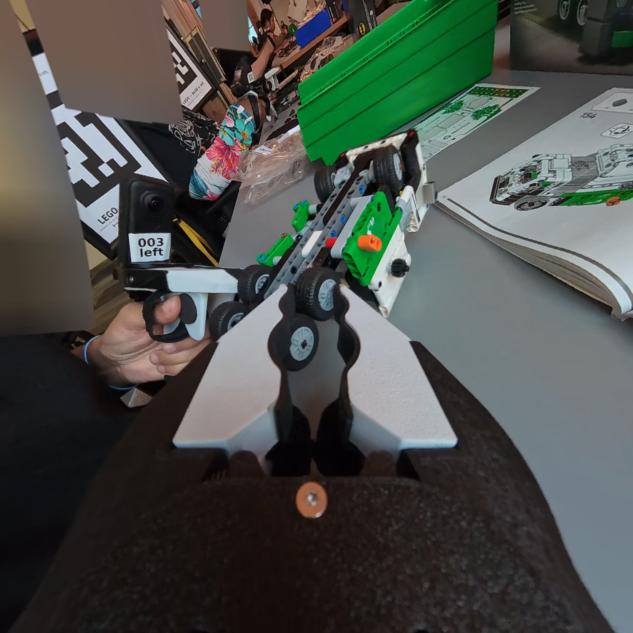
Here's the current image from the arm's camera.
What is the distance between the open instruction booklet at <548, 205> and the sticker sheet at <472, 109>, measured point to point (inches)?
9.5
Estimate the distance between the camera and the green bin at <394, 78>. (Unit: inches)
14.8
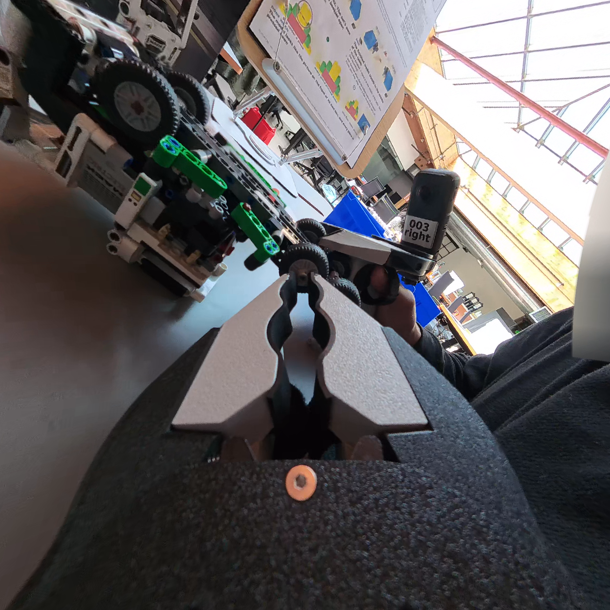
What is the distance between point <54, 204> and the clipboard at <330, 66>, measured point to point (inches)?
19.8
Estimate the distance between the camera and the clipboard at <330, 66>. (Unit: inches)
17.6
